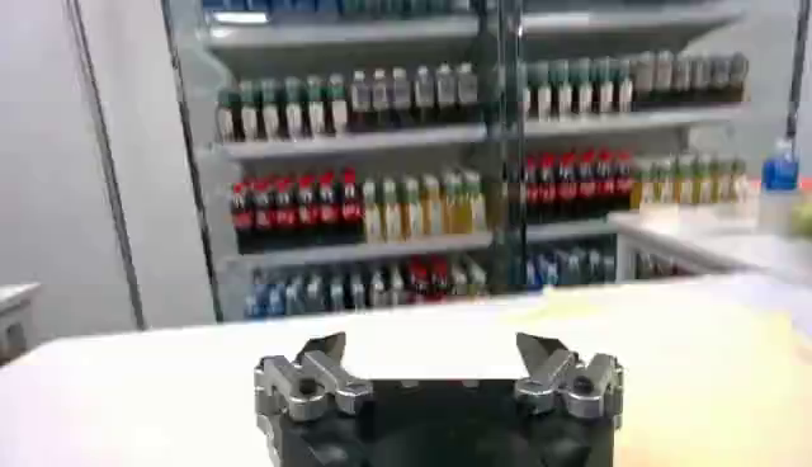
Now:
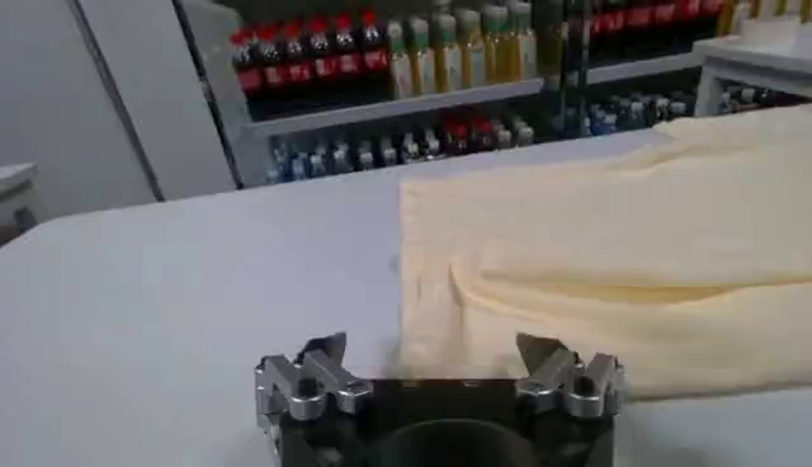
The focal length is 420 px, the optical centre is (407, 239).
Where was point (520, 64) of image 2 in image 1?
[472, 221]
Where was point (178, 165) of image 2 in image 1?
[163, 286]
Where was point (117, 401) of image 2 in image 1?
out of view
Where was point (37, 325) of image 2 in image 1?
[34, 429]
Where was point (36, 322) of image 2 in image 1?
[33, 427]
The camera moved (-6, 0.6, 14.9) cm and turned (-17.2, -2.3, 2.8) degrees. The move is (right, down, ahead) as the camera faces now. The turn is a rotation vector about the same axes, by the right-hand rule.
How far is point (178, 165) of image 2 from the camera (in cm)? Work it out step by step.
Same point in image 1: (163, 286)
Lens distortion: small
With the camera's turn undone = (163, 286) rotated by (17.2, 2.3, -2.8) degrees = (183, 171)
Parallax in y = 171 − 165 = 6 px, too small to triangulate
Depth ≈ 187.7 cm
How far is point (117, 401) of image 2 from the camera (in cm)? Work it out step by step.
Same point in image 1: out of view, so can't triangulate
Depth ≈ 24.8 cm
